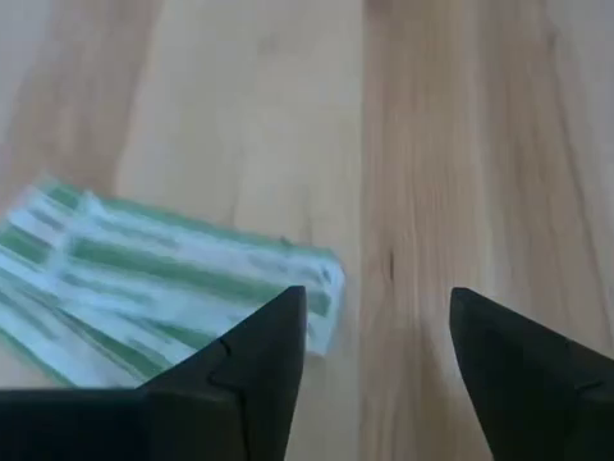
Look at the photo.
Say the depth of the point at (17, 105). Use mm. 178
How much distance separates the camera from the point at (218, 364)? Use mm. 67
Which of the point at (558, 393) and the point at (463, 109) is at the greater distance from the camera? point at (463, 109)
How do the point at (351, 228) and the point at (132, 438) compare, which is closer to the camera? point at (132, 438)
Along the viewing direction, how far away is the point at (22, 186)? Use mm. 163
Any idea how far the point at (17, 105) is from the point at (132, 438)? Use mm. 187
